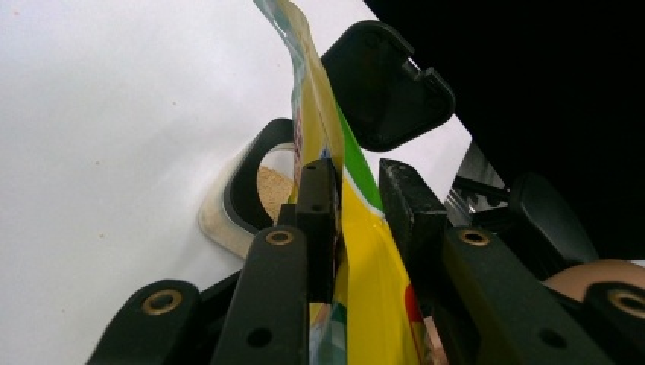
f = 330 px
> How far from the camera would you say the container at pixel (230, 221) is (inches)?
7.5 in
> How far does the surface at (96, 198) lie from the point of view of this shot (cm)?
21.2 cm
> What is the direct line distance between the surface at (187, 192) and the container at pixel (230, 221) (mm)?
72 mm
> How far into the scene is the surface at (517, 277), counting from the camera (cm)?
6.1 cm
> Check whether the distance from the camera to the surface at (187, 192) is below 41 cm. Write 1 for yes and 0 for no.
1
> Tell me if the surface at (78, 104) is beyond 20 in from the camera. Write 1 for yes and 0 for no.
0
